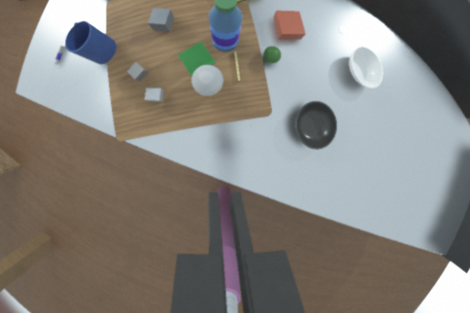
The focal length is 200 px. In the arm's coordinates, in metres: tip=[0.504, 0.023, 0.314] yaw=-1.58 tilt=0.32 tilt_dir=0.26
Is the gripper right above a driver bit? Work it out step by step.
Driver bit: pixel (237, 66)
Where the gripper would land: (223, 143)
Error right in the image ≈ 0.025 m
Error up in the image ≈ 0.151 m
Image right, in the arm's axes = (cos(yaw), sin(yaw)) = (cos(-1.58), sin(-1.58)) = (-0.009, -1.000)
Image up, in the arm's axes = (-sin(yaw), cos(yaw)) = (1.000, -0.009)
Move = error right · image right + error up · image up = 0.025 · (-0.009, -1.000) + 0.151 · (1.000, -0.009) = (0.151, -0.026) m
Target = tip + move = (0.504, 0.023) + (0.151, -0.026) = (0.655, -0.003) m
Distance to move = √(0.151² + (-0.026)²) = 0.153 m
Lined up (within 0.02 m)? 0.153 ≥ 0.02, so no
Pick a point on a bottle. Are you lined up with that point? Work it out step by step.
Bottle: pixel (225, 22)
Where the gripper would land: (223, 143)
Error right in the image ≈ 0.001 m
Error up in the image ≈ 0.189 m
Image right, in the arm's axes = (cos(yaw), sin(yaw)) = (cos(-1.58), sin(-1.58)) = (-0.009, -1.000)
Image up, in the arm's axes = (-sin(yaw), cos(yaw)) = (1.000, -0.009)
Move = error right · image right + error up · image up = 0.001 · (-0.009, -1.000) + 0.189 · (1.000, -0.009) = (0.189, -0.003) m
Target = tip + move = (0.504, 0.023) + (0.189, -0.003) = (0.693, 0.020) m
Distance to move = √(0.189² + (-0.003)²) = 0.189 m
Lined up (within 0.02 m)? 0.189 ≥ 0.02, so no
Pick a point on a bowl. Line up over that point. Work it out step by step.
Bowl: pixel (316, 124)
Where the gripper would land: (223, 143)
Error right in the image ≈ 0.190 m
Error up in the image ≈ 0.047 m
Image right, in the arm's axes = (cos(yaw), sin(yaw)) = (cos(-1.58), sin(-1.58)) = (-0.009, -1.000)
Image up, in the arm's axes = (-sin(yaw), cos(yaw)) = (1.000, -0.009)
Move = error right · image right + error up · image up = 0.190 · (-0.009, -1.000) + 0.047 · (1.000, -0.009) = (0.045, -0.190) m
Target = tip + move = (0.504, 0.023) + (0.045, -0.190) = (0.549, -0.167) m
Distance to move = √(0.045² + (-0.190)²) = 0.195 m
Lined up to begin with (within 0.02 m)? 0.195 ≥ 0.02, so no
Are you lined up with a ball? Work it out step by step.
Ball: pixel (207, 80)
Where the gripper would land: (223, 143)
Error right in the image ≈ -0.029 m
Error up in the image ≈ 0.112 m
Image right, in the arm's axes = (cos(yaw), sin(yaw)) = (cos(-1.58), sin(-1.58)) = (-0.009, -1.000)
Image up, in the arm's axes = (-sin(yaw), cos(yaw)) = (1.000, -0.009)
Move = error right · image right + error up · image up = -0.029 · (-0.009, -1.000) + 0.112 · (1.000, -0.009) = (0.112, 0.028) m
Target = tip + move = (0.504, 0.023) + (0.112, 0.028) = (0.616, 0.051) m
Distance to move = √(0.112² + 0.028²) = 0.115 m
Lined up (within 0.02 m)? 0.115 ≥ 0.02, so no
